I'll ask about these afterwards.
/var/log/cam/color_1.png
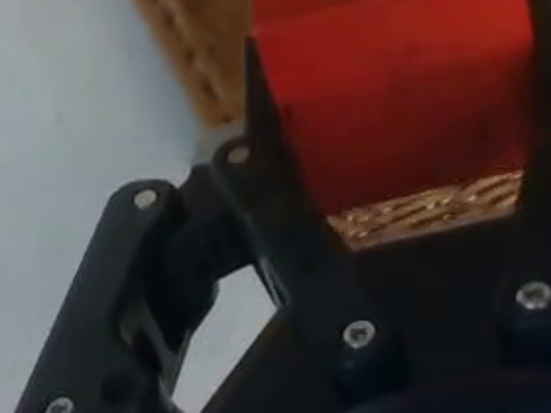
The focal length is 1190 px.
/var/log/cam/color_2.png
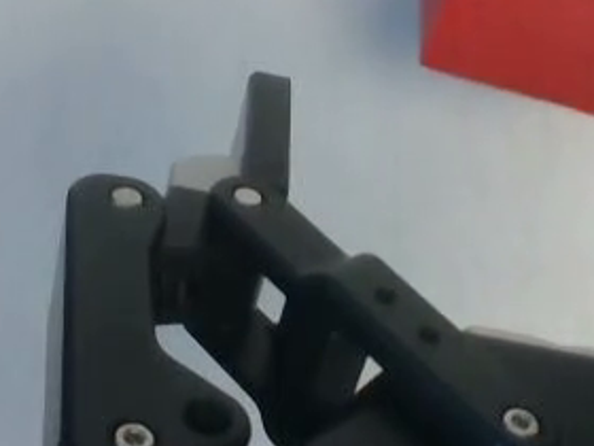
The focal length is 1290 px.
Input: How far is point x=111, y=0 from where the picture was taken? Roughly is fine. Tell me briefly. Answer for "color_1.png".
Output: 0.39 metres, roughly.
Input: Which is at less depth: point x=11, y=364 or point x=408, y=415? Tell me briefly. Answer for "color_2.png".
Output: Going with point x=408, y=415.
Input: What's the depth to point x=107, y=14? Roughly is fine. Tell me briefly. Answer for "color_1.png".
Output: About 0.39 metres.
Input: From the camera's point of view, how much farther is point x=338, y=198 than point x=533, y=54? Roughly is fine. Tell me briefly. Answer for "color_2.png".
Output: Point x=338, y=198 is farther by 0.09 metres.
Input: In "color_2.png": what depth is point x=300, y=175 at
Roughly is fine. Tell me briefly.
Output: 0.38 metres from the camera.
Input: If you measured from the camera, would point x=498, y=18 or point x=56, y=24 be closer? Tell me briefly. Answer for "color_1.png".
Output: The nearer one is point x=498, y=18.
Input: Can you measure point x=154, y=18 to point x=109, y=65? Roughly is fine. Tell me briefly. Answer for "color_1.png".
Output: Close to 0.08 metres.
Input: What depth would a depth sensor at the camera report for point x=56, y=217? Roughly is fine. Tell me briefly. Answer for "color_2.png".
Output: Somewhere near 0.39 metres.
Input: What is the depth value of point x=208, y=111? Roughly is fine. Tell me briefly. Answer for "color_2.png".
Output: 0.37 metres or so.
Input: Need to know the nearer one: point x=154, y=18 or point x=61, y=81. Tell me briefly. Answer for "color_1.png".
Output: The nearer one is point x=154, y=18.
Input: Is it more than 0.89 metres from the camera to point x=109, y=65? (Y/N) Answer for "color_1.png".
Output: N
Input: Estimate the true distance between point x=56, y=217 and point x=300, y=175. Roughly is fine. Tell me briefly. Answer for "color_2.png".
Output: Estimated: 0.08 metres.
